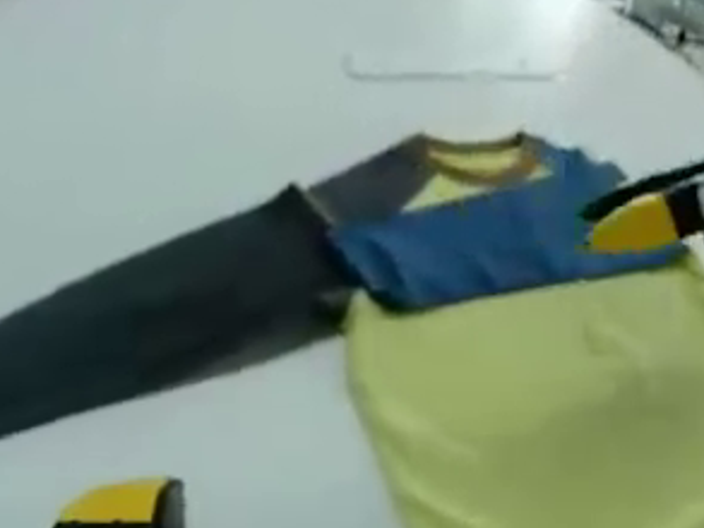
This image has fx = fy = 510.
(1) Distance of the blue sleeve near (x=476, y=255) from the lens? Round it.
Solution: 39 centimeters
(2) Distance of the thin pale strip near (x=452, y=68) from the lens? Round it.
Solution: 62 centimeters
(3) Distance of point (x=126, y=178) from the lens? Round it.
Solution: 42 centimeters
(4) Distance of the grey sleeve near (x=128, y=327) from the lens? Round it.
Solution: 32 centimeters
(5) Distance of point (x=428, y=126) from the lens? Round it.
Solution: 51 centimeters
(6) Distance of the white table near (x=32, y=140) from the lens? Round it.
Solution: 45 centimeters
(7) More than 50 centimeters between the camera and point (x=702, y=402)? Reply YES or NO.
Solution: NO
